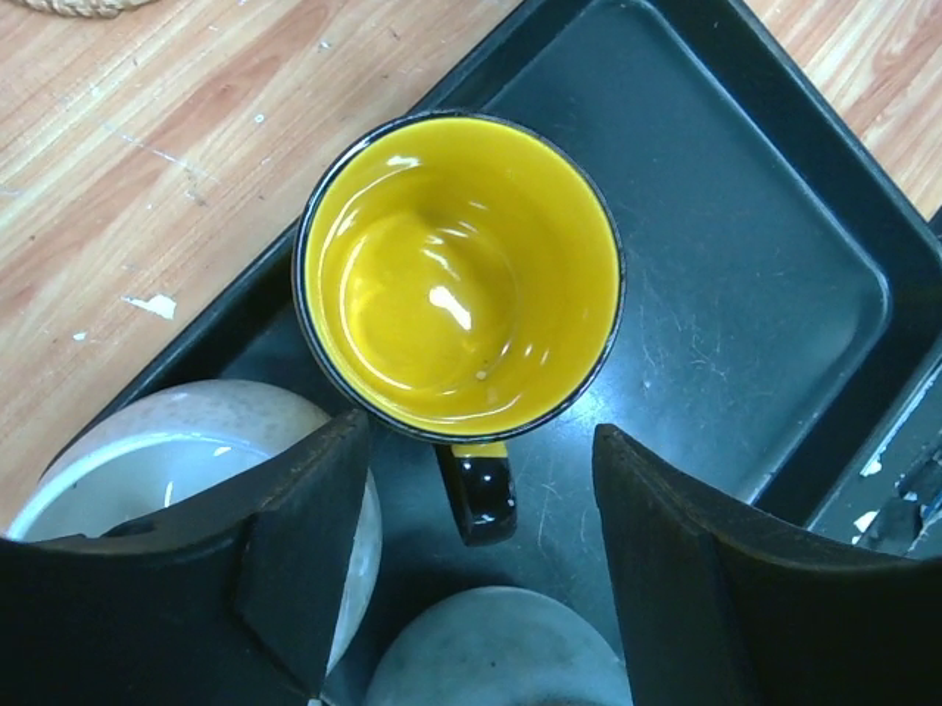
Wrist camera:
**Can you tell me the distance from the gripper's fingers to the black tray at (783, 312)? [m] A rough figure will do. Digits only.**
0.19

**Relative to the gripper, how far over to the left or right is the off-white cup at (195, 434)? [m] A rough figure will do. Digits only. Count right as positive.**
-0.07

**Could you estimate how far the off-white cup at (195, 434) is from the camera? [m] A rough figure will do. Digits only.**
0.13

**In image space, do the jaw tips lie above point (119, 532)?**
yes

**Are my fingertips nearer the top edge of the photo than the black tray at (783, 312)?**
no

